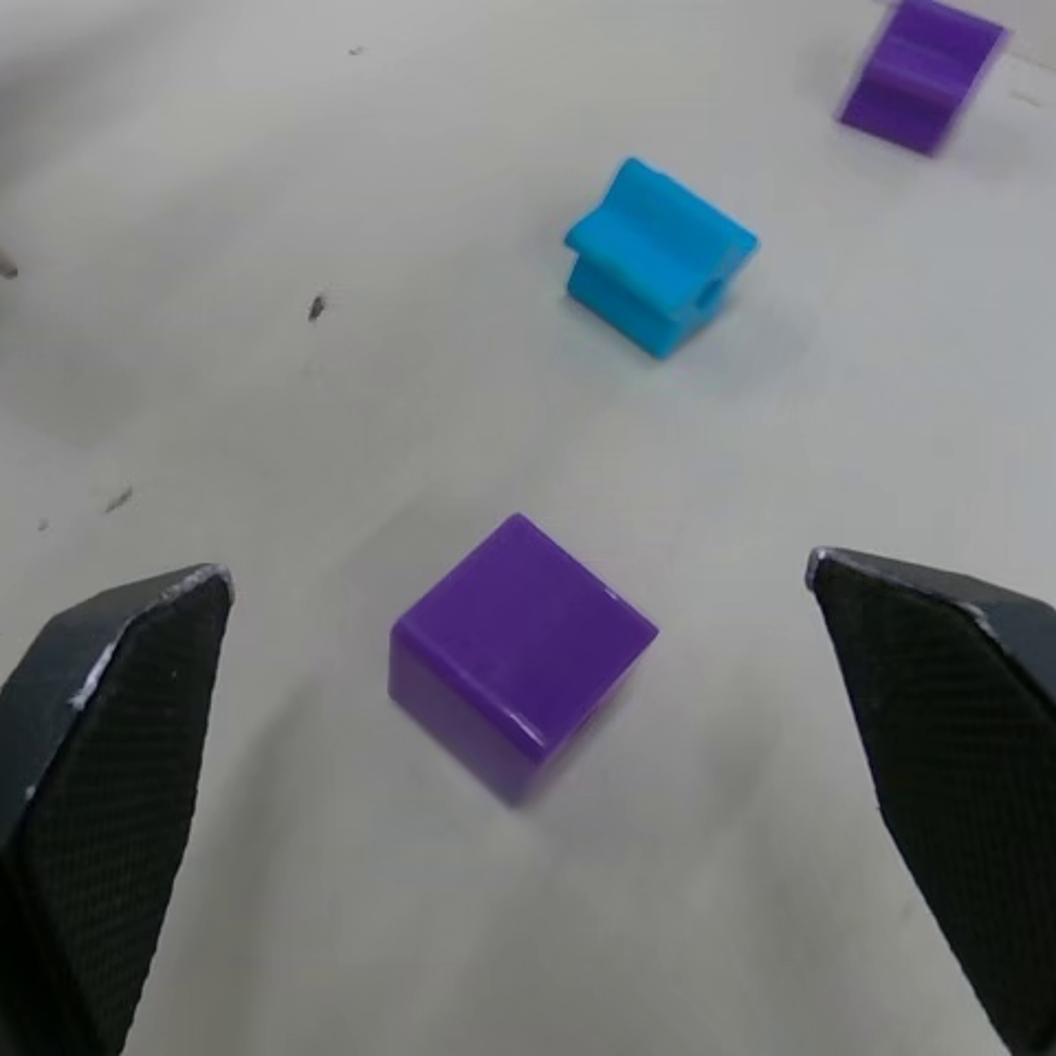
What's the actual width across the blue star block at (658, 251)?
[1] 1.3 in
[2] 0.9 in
[1]
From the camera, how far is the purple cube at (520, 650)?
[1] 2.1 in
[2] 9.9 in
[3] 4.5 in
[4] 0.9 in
[3]
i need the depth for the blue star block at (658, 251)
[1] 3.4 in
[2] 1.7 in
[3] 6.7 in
[3]
